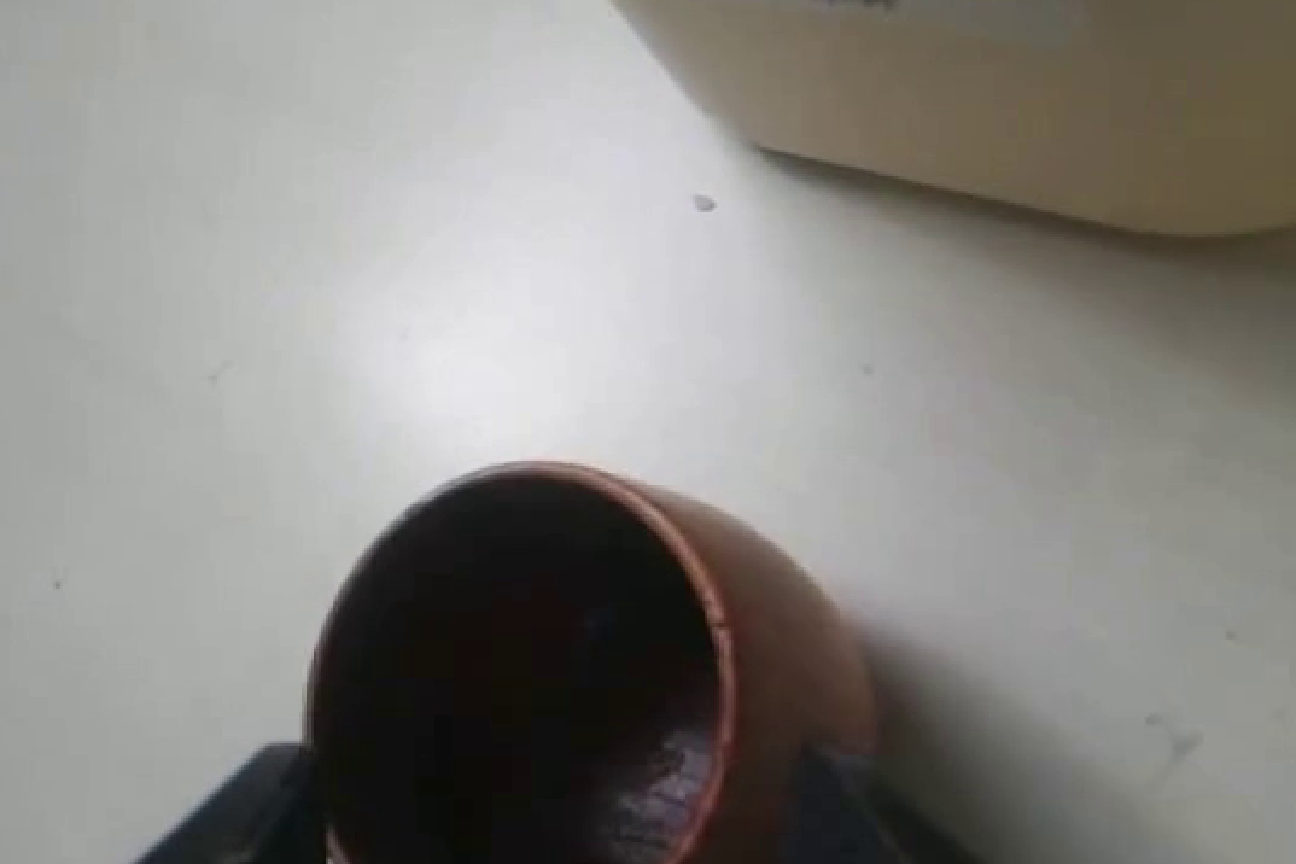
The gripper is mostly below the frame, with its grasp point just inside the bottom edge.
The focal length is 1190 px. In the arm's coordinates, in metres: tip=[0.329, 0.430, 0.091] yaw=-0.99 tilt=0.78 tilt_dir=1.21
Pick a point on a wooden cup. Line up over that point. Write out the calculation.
Wooden cup: pixel (549, 710)
Spot straight below the gripper: (666, 827)
Gap right in the image ≈ -0.046 m
Gap up in the image ≈ 0.019 m
Image right, in the arm's axes = (cos(yaw), sin(yaw)) = (cos(-0.99), sin(-0.99)) = (0.549, -0.836)
Image up, in the arm's axes = (-sin(yaw), cos(yaw)) = (0.836, 0.549)
Move = gap right · image right + gap up · image up = -0.046 · (0.549, -0.836) + 0.019 · (0.836, 0.549) = (-0.009, 0.049) m
New position = tip + move = (0.329, 0.430) + (-0.009, 0.049) = (0.320, 0.479) m
Length of the move = √((-0.009)² + 0.049²) = 0.050 m
Already lined up (within 0.02 m)? 0.050 ≥ 0.02, so no
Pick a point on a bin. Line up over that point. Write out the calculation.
Bin: pixel (1005, 92)
Spot straight below the gripper: (666, 827)
Gap right in the image ≈ 0.041 m
Gap up in the image ≈ 0.105 m
Image right, in the arm's axes = (cos(yaw), sin(yaw)) = (cos(-0.99), sin(-0.99)) = (0.549, -0.836)
Image up, in the arm's axes = (-sin(yaw), cos(yaw)) = (0.836, 0.549)
Move = gap right · image right + gap up · image up = 0.041 · (0.549, -0.836) + 0.105 · (0.836, 0.549) = (0.110, 0.023) m
New position = tip + move = (0.329, 0.430) + (0.110, 0.023) = (0.439, 0.453) m
Length of the move = √(0.110² + 0.023²) = 0.112 m
Already lined up (within 0.02 m)? 0.112 ≥ 0.02, so no
